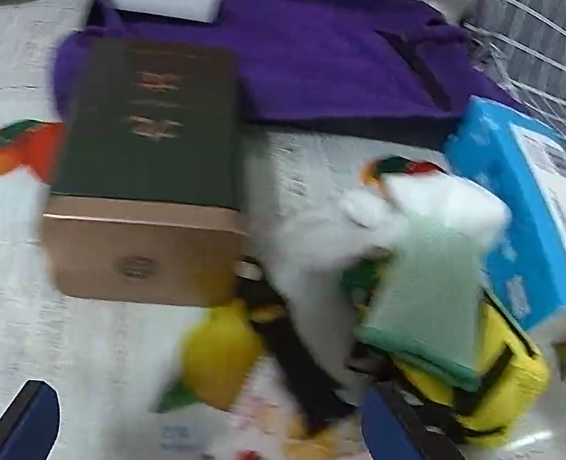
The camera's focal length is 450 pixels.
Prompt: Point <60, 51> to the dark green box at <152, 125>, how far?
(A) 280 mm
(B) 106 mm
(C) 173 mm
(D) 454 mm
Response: (B)

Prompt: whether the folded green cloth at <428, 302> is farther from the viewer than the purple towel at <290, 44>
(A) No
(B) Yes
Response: (A)

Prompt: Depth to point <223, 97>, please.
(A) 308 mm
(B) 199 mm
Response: (B)

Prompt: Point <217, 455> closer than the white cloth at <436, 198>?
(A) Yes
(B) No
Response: (A)

